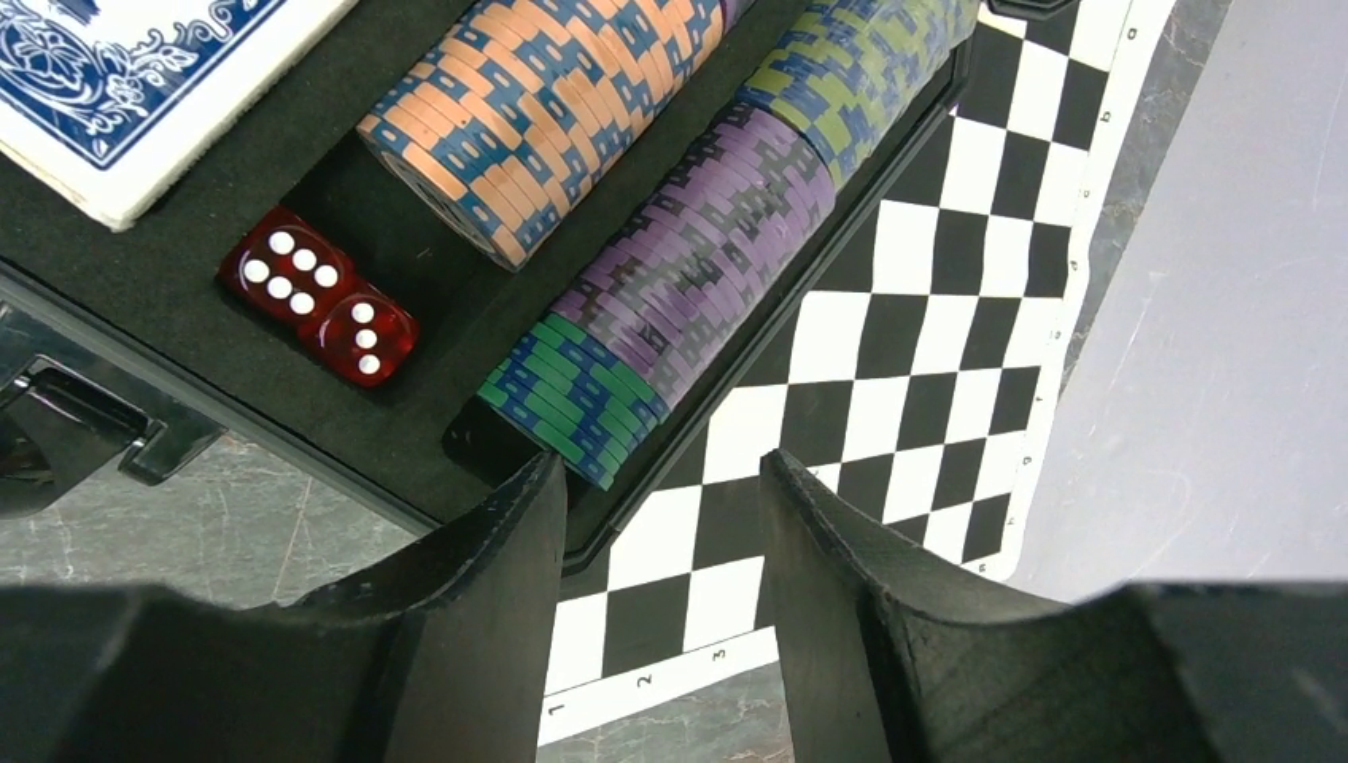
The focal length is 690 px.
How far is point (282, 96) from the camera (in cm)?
11.4
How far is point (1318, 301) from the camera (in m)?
0.346
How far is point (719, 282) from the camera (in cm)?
15.5
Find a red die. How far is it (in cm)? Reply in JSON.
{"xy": [363, 337], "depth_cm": 13.7}
